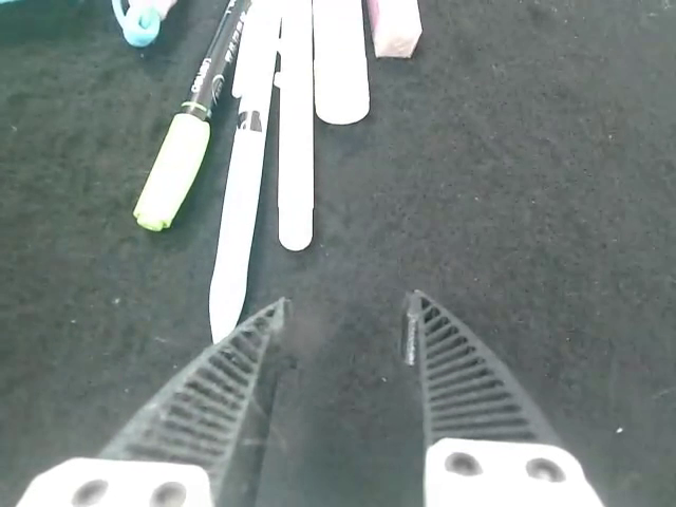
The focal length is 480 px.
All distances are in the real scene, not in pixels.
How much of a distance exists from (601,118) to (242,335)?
7.23 inches

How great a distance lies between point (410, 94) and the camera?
0.643 feet

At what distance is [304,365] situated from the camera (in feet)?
0.518

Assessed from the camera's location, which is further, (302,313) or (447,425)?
(302,313)

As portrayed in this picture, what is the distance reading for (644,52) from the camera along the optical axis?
22.3cm

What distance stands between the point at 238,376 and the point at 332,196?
9.1 cm

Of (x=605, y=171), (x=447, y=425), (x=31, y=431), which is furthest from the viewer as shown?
(x=605, y=171)

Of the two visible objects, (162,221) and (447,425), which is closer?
(447,425)

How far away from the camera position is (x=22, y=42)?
0.569 ft

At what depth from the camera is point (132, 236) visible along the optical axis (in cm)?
16.1

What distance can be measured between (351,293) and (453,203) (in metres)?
0.054

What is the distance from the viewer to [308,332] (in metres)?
0.161

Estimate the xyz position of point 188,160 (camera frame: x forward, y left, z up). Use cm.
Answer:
(16.3, 4.9, 2.9)

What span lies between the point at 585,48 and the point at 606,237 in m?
0.091

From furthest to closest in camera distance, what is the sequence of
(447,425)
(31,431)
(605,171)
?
(605,171)
(31,431)
(447,425)

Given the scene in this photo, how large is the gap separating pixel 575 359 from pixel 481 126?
0.097m

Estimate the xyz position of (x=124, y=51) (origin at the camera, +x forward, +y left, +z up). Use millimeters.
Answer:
(179, 77, 72)

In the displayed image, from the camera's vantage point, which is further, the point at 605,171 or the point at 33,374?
the point at 605,171

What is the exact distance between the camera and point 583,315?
179mm

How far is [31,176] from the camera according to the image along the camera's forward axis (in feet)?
0.527

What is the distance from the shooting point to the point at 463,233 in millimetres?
181

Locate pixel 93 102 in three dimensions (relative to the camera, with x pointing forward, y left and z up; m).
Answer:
(0.172, 0.085, 0.051)

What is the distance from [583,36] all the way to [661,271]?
0.111 metres
